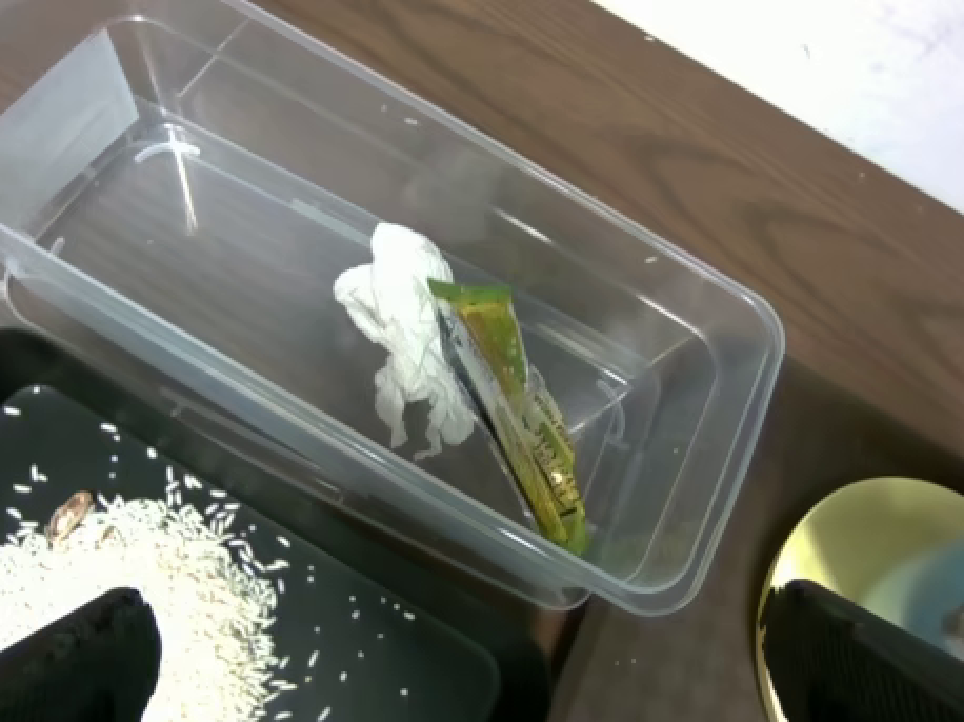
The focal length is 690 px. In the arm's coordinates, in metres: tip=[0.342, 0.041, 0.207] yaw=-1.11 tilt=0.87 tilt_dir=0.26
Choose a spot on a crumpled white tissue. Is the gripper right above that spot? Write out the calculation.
Crumpled white tissue: at (398, 335)
Going straight down, the gripper lands at: (334, 646)
Error right in the picture ≈ 0.016 m
Error up in the picture ≈ 0.129 m
Picture right, in the arm's axes = (cos(yaw), sin(yaw)) = (cos(-1.11), sin(-1.11)) = (0.445, -0.896)
Picture up, in the arm's axes = (-sin(yaw), cos(yaw)) = (0.896, 0.445)
Move = error right × picture right + error up × picture up = 0.016 × (0.445, -0.896) + 0.129 × (0.896, 0.445) = (0.123, 0.043) m
Goal = tip + move = (0.342, 0.041) + (0.123, 0.043) = (0.465, 0.084) m
Length of the move = √(0.123² + 0.043²) = 0.130 m
Lined up (within 0.02 m)? 0.130 ≥ 0.02, so no
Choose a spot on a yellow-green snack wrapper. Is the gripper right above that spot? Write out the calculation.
Yellow-green snack wrapper: at (512, 411)
Going straight down, the gripper lands at: (334, 646)
Error right in the picture ≈ 0.065 m
Error up in the picture ≈ 0.096 m
Picture right, in the arm's axes = (cos(yaw), sin(yaw)) = (cos(-1.11), sin(-1.11)) = (0.445, -0.896)
Picture up, in the arm's axes = (-sin(yaw), cos(yaw)) = (0.896, 0.445)
Move = error right × picture right + error up × picture up = 0.065 × (0.445, -0.896) + 0.096 × (0.896, 0.445) = (0.115, -0.016) m
Goal = tip + move = (0.342, 0.041) + (0.115, -0.016) = (0.457, 0.025) m
Length of the move = √(0.115² + (-0.016)²) = 0.116 m
Lined up (within 0.02 m)? 0.116 ≥ 0.02, so no
